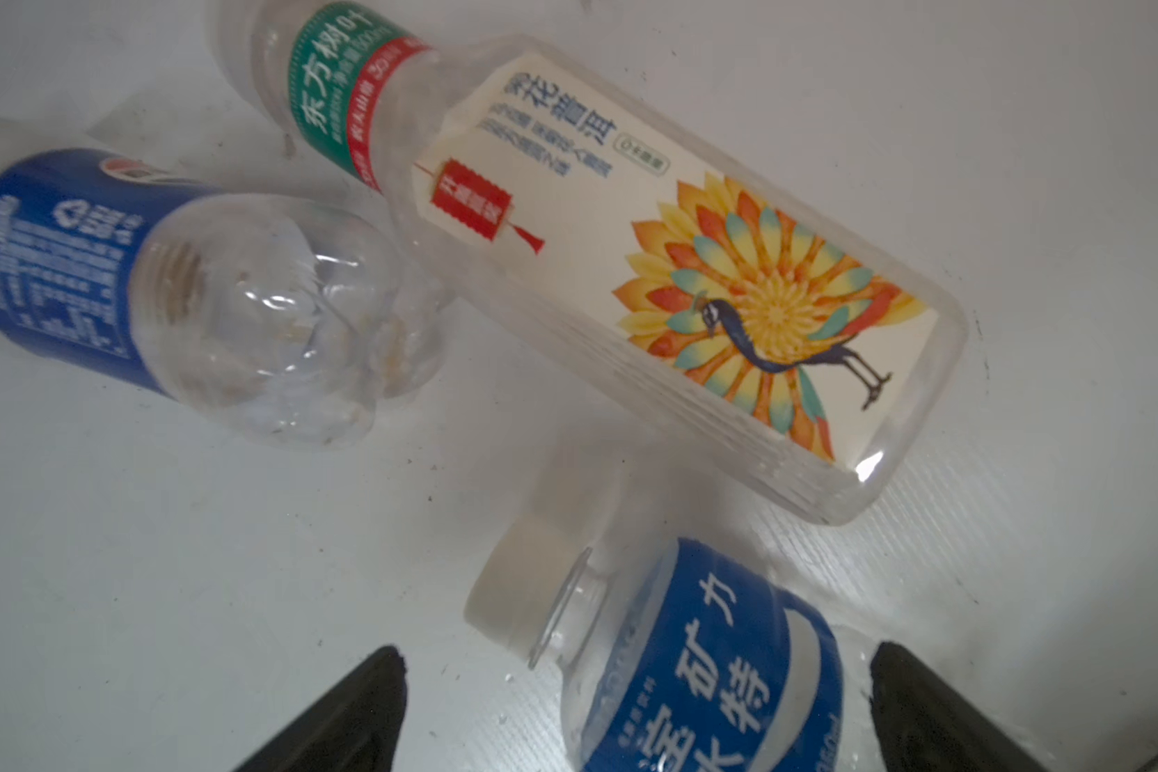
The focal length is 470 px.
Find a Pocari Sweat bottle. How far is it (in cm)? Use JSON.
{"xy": [718, 732], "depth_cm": 10.2}
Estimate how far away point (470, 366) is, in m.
0.169
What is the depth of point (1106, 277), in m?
0.164
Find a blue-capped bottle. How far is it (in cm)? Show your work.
Position in the image: (245, 303)
Edges: (156, 390), (211, 186)
Apparent size = √((211 - 156)² + (390 - 186)²) = 211 px
Physical size ≈ 5.2 cm
Distance from the camera = focal length × physical size / apparent size = 470 × 5.2 / 211 = 11.6 cm
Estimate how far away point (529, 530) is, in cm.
16.7
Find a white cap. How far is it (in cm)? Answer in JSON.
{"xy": [528, 569], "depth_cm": 16.7}
